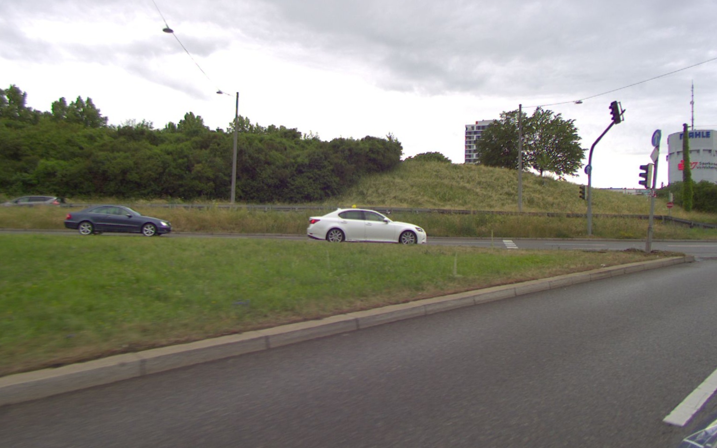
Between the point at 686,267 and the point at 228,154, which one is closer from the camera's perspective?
the point at 686,267

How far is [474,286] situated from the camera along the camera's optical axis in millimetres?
8501

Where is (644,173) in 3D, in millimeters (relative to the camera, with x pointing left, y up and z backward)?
(-10110, 1758, -17296)

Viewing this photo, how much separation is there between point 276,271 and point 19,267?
4.57m

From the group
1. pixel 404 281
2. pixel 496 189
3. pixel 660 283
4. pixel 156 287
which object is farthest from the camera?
pixel 496 189

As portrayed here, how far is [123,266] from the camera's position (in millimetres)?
7888

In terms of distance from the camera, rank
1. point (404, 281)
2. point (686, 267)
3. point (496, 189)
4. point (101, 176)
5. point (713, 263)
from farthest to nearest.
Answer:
point (496, 189)
point (101, 176)
point (713, 263)
point (686, 267)
point (404, 281)

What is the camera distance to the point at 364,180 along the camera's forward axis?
51447mm

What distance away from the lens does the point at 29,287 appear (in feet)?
21.5

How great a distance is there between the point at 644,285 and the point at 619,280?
2.08ft

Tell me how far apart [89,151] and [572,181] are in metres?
55.2

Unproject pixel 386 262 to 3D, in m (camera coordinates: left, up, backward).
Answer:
(-0.57, -0.77, -9.85)

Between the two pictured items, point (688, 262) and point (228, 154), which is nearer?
point (688, 262)

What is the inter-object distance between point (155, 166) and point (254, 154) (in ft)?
30.9

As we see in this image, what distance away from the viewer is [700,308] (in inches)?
309

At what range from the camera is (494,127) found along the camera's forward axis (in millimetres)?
67388

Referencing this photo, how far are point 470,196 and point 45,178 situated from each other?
41.0 metres

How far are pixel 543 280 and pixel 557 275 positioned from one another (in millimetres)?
934

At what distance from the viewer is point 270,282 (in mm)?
7690

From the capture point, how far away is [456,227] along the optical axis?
93.5ft

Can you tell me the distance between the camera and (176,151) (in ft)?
146

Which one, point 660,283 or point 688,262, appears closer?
point 660,283

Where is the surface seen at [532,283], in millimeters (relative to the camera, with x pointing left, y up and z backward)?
(-3291, -1086, -9193)
